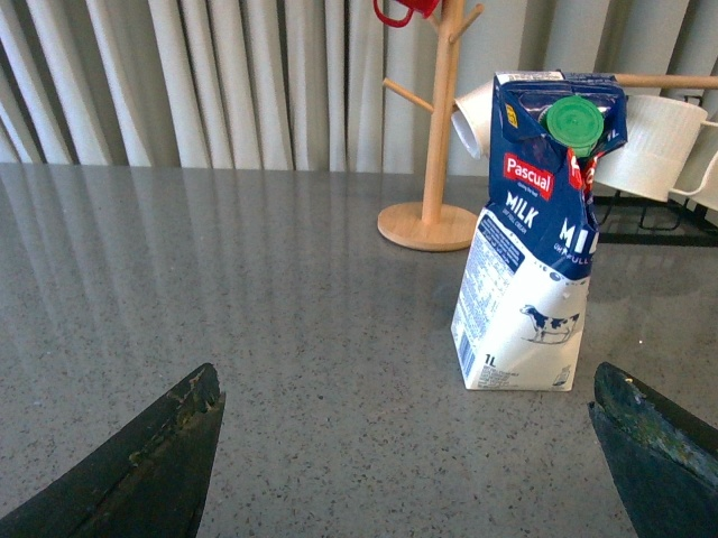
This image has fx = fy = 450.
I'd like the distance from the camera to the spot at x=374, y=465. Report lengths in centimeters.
It's roughly 25.1 cm from the lens.
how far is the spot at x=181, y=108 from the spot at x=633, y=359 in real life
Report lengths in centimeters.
68.7 cm or so.
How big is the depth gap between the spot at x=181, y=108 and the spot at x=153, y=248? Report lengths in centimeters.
My estimate is 21.5 cm.
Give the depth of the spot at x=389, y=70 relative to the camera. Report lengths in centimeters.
Around 65.4 cm.
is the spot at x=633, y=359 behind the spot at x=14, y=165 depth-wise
no
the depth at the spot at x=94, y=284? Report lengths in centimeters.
Depth: 41.3 cm.
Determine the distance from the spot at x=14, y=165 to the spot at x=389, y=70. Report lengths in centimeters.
It's about 61.8 cm.
